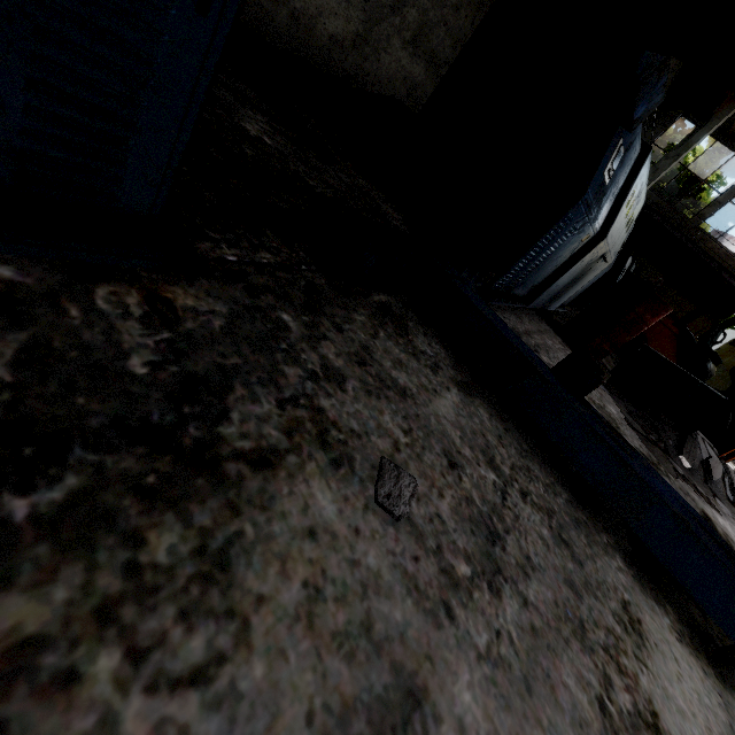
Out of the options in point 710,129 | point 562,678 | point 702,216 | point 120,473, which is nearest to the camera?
point 120,473

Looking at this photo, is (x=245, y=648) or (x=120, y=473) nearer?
(x=245, y=648)

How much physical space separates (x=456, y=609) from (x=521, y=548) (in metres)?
0.42

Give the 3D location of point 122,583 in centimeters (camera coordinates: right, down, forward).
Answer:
(-34, 30, 51)

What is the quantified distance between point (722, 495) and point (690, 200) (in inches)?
853

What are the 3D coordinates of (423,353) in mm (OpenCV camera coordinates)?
(252, -65, 1660)

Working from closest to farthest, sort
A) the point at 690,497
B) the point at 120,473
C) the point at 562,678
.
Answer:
the point at 120,473
the point at 562,678
the point at 690,497

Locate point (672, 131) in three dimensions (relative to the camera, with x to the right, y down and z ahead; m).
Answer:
(20.38, -15.77, 24.56)

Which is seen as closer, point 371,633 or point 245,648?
point 245,648

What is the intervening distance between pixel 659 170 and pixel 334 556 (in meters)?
19.1

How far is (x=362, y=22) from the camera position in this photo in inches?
249

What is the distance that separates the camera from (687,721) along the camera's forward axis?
1.10 meters

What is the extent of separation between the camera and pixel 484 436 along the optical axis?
1493 mm

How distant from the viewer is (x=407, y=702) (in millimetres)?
643

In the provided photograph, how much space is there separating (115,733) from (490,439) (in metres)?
1.36

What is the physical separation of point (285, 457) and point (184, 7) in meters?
0.88

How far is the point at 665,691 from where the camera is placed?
1132 millimetres

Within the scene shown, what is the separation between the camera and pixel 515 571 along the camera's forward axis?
3.48ft

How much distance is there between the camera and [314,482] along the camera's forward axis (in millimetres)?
824

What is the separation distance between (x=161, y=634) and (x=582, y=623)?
1.17 meters

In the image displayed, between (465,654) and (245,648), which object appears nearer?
(245,648)

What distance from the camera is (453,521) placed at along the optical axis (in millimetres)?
1031

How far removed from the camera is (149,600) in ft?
1.70
